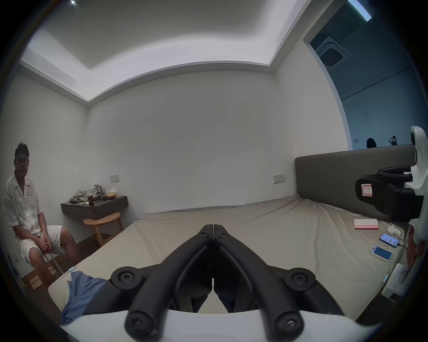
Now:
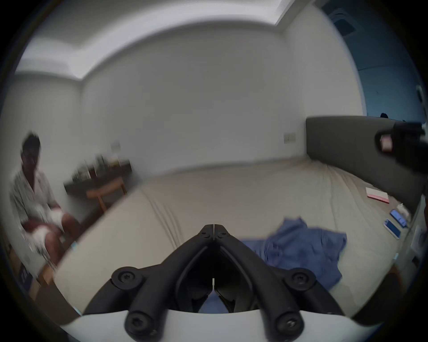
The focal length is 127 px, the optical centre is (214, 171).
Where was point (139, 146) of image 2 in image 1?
[137, 183]
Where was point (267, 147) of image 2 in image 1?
[258, 189]
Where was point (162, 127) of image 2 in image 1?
[160, 168]
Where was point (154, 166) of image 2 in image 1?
[150, 204]
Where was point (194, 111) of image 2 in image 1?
[190, 156]
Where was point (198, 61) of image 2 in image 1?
[196, 107]
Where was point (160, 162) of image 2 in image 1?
[156, 201]
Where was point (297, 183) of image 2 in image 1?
[283, 225]
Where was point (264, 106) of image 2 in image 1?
[255, 151]
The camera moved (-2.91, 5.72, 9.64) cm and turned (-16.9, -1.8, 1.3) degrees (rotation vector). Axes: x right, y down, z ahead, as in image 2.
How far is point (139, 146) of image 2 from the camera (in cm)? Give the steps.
In image 1: (137, 183)
Lens distortion: too large to triangulate
Estimated depth ≈ 134.9 cm
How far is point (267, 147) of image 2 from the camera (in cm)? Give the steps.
In image 1: (258, 189)
Lens distortion: small
Without the rotation = (258, 189) rotated by (16.9, 1.8, -1.3) degrees = (263, 150)
Parallax in x = 263 - 267 = -4 px, too small to triangulate
Estimated depth ≈ 137.8 cm
